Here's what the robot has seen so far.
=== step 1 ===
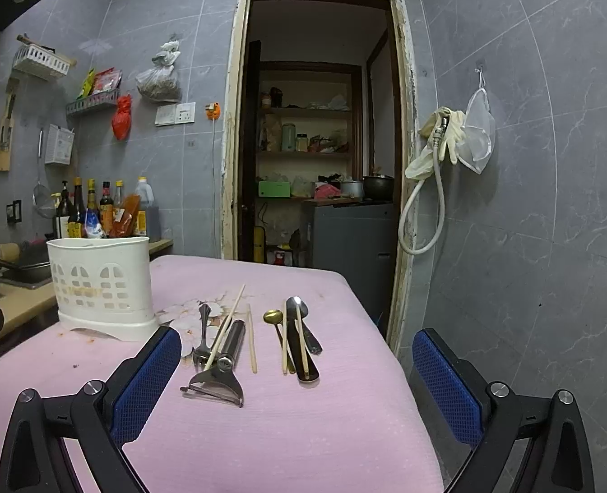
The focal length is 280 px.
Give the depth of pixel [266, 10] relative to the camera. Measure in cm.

about 144.5 centimetres

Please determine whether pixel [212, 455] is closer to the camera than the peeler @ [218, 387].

yes

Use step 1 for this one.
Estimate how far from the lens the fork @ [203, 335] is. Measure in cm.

about 33.2 centimetres

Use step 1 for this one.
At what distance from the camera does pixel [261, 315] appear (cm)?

about 40.8 centimetres

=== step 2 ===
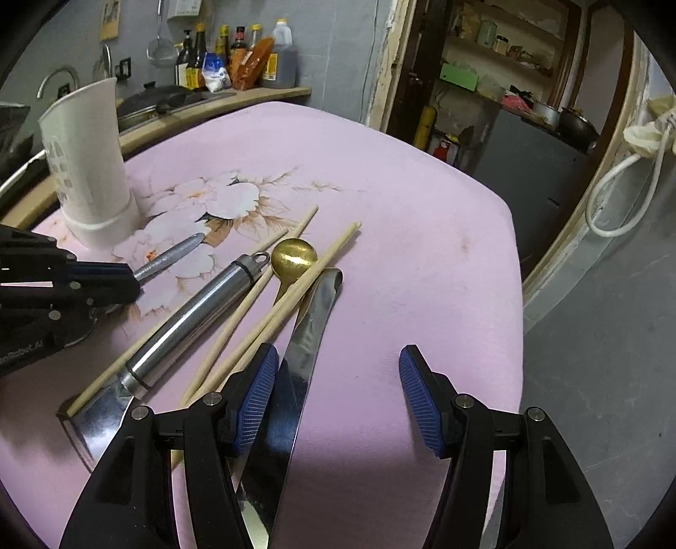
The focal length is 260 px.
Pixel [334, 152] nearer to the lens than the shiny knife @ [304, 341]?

no

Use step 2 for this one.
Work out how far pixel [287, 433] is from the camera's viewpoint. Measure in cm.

about 9.6 centimetres

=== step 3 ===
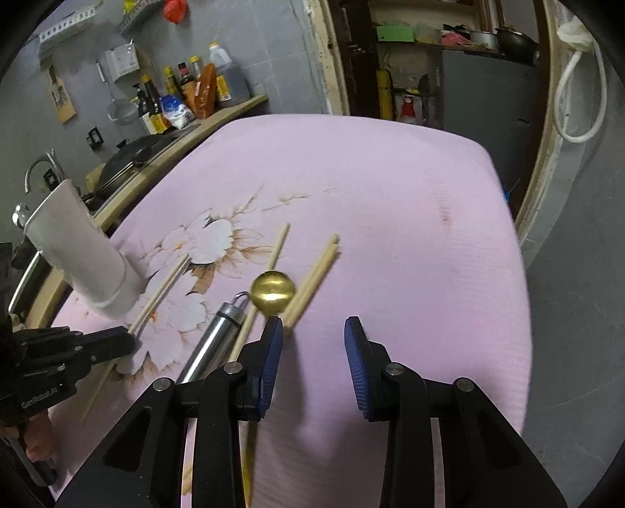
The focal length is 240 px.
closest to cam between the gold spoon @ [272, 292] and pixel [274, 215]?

the gold spoon @ [272, 292]

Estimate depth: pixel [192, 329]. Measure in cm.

about 15.0 centimetres

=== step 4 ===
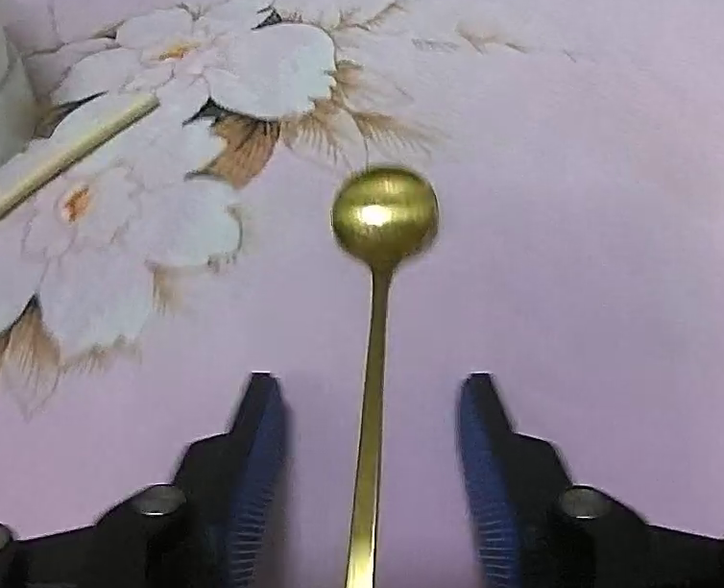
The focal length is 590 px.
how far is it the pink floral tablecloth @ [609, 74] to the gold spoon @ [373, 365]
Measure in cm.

about 14.9 centimetres

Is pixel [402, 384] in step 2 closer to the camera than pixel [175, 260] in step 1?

yes

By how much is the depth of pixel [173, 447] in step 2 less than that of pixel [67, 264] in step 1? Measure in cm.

20.8 centimetres

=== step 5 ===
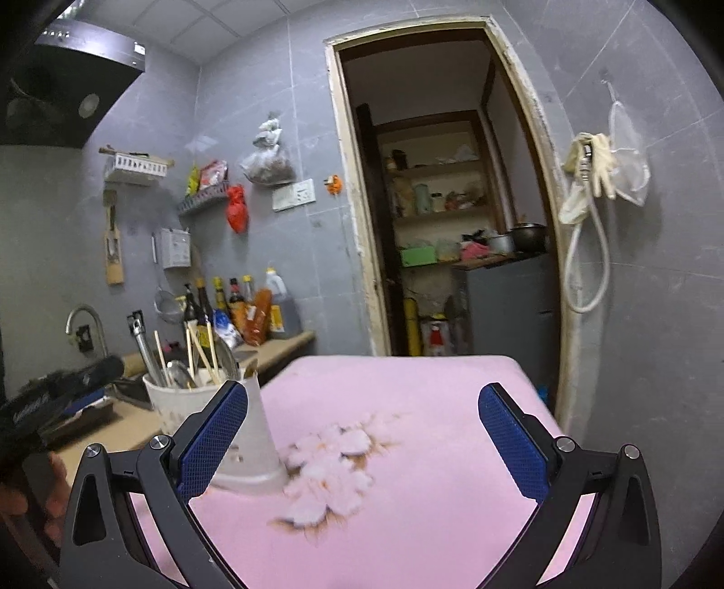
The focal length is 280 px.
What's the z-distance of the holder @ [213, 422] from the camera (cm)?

about 7.8 centimetres

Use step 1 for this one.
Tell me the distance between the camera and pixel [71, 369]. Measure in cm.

about 20.3 centimetres

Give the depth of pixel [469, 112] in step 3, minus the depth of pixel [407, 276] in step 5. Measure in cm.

-150.2 centimetres

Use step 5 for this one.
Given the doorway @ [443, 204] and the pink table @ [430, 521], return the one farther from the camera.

the doorway

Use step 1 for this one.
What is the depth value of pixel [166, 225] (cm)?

about 100.1 centimetres

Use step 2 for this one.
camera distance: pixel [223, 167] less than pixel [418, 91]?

yes

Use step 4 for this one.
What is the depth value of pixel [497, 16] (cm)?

about 21.5 centimetres

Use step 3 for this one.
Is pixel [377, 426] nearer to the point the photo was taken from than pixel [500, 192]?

yes

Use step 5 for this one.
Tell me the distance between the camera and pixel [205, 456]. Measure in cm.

about 6.9 centimetres

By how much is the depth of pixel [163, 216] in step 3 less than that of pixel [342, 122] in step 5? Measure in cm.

60.6 centimetres

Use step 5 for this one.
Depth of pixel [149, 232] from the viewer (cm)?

about 84.2 centimetres

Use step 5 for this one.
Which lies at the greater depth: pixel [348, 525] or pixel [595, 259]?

pixel [595, 259]

